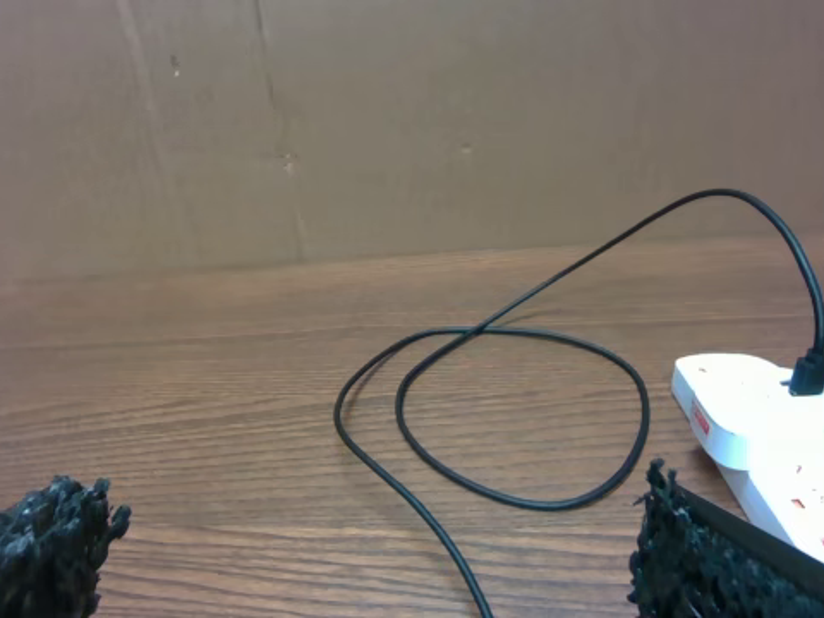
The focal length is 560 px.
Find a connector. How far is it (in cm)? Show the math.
Position in the image: (812, 366)
Opposite edges: (804, 393), (818, 352)
Apparent span = √((818 - 804)² + (393 - 352)²) = 43 px
True span ≈ 2.1 cm
Distance from the camera = focal length · true span / apparent span = 560 · 2.1 / 43 = 27.3 cm
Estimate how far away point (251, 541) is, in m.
0.313
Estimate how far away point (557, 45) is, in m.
0.523
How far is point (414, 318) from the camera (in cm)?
50.8
